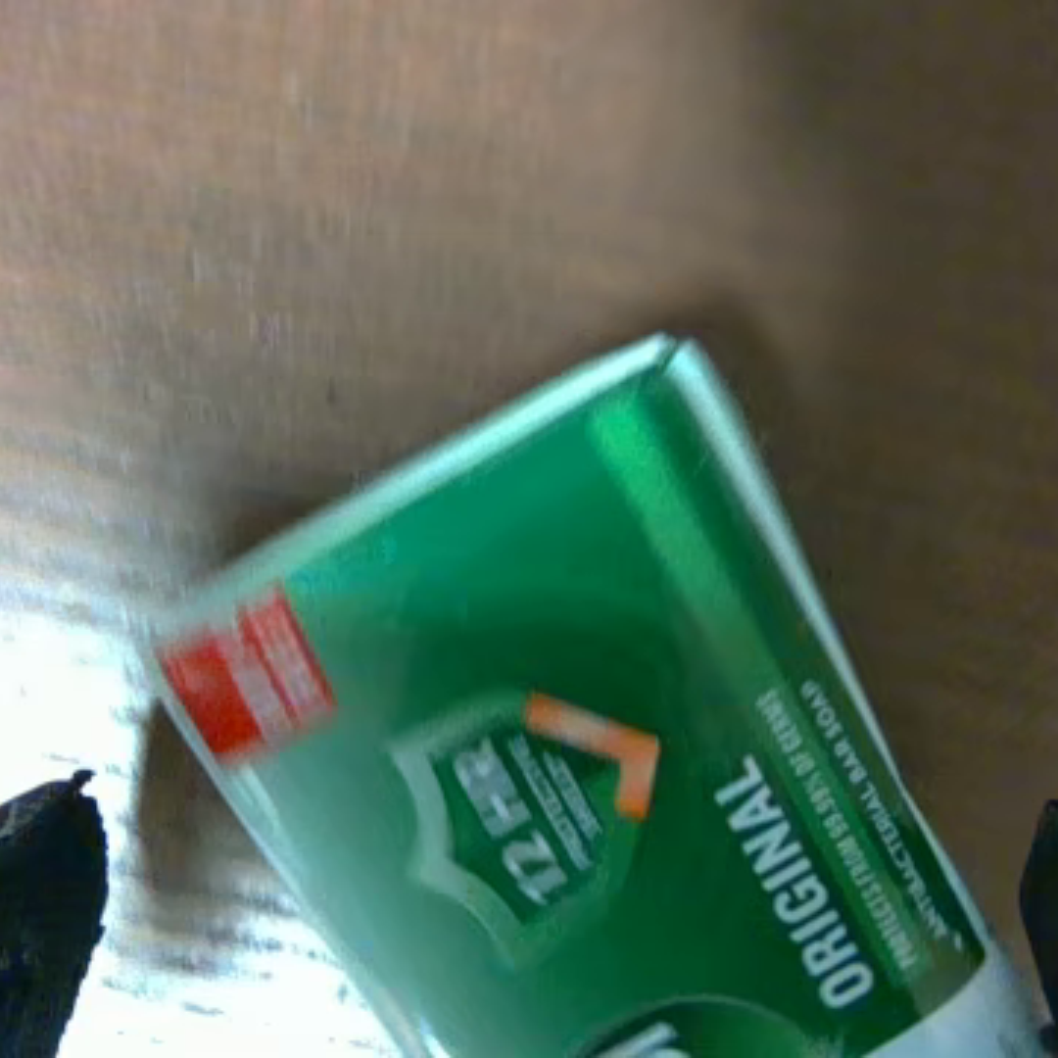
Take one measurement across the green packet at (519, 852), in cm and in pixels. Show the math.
True size ≈ 5.0 cm
Edges: (333, 945), (860, 684)
Apparent size = √((860 - 333)² + (945 - 684)²) = 588 px
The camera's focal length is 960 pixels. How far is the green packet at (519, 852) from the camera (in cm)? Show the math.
Distance = focal length × true size / apparent size = 960 × 5.0 / 588 = 8.2 cm
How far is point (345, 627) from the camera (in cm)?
7.8
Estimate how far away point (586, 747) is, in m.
0.078
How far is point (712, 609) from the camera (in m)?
0.078
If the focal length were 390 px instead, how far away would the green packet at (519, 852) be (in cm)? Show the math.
Distance = focal length × true size / apparent size = 390 × 5.0 / 588 = 3.3 cm
